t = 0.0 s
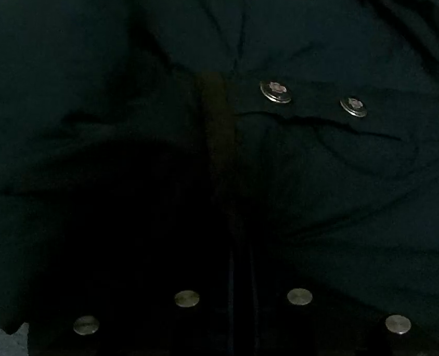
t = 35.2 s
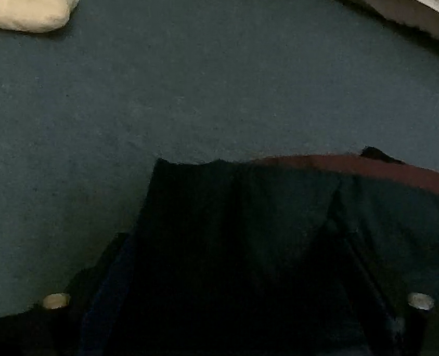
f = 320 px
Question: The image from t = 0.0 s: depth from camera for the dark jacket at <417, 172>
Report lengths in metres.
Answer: 0.138

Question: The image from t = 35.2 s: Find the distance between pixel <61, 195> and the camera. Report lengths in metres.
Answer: 0.159

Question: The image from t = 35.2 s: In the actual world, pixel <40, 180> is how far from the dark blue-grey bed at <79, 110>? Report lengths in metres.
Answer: 0.054

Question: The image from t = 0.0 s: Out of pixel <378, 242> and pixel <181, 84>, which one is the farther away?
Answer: pixel <181, 84>

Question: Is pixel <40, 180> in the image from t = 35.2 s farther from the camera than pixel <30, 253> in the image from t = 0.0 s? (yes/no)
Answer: yes

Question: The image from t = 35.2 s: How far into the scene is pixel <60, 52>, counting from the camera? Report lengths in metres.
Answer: 0.199

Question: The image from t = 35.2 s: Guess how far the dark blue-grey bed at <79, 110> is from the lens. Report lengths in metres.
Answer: 0.186

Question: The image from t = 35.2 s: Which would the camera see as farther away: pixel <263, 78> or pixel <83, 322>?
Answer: pixel <263, 78>

